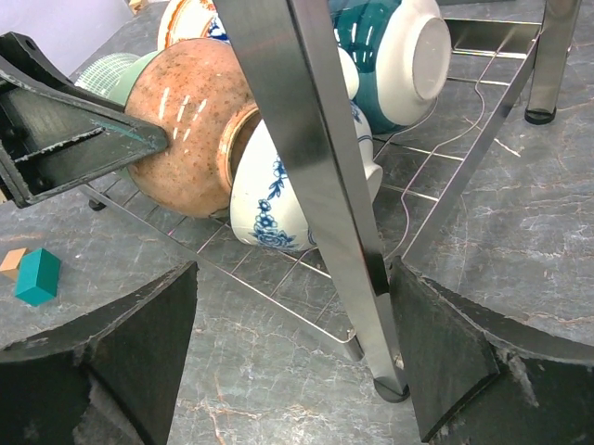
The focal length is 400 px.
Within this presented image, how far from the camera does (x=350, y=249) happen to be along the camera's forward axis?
12.5cm

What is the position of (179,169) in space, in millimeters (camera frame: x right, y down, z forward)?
(-72, -33, 247)

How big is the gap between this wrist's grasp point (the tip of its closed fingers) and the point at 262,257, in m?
0.197

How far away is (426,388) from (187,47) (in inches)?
9.24

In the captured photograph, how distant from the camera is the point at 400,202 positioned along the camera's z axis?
333mm

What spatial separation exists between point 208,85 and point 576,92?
31.6 cm

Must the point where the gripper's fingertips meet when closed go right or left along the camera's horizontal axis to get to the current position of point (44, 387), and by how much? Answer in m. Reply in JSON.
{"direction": "left", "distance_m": 0.036}

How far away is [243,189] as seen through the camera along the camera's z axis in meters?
0.215

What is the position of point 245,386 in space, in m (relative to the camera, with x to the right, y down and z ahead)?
(-0.036, 0.115, 0.281)

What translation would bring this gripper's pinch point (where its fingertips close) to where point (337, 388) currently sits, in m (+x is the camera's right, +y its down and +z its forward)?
(0.028, 0.092, 0.111)

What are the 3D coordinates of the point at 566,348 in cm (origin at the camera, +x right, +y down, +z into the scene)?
(4.7, 2.2, 7.0)

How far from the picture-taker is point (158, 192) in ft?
0.855

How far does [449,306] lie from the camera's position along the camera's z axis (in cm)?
9.6

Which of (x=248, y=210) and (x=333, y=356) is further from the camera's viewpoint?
(x=333, y=356)

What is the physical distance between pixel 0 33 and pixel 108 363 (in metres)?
0.847

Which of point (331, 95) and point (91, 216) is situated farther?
point (91, 216)

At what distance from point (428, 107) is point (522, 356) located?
0.870ft

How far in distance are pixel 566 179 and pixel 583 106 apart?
84 mm

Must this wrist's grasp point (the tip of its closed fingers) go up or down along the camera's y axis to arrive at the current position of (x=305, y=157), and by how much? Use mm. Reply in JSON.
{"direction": "up", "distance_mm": 33}

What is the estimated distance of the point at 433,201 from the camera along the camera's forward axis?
1.066 feet

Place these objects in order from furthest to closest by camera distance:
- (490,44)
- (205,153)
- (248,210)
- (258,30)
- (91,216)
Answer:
(91,216)
(490,44)
(205,153)
(248,210)
(258,30)

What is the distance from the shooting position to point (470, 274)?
27.8 centimetres

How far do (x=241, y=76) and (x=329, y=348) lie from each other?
18.9 cm

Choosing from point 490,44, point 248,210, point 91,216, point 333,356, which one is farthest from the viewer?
point 91,216

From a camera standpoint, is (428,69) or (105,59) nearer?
(428,69)

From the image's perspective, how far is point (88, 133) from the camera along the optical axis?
0.747 ft

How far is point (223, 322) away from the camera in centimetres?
31.7
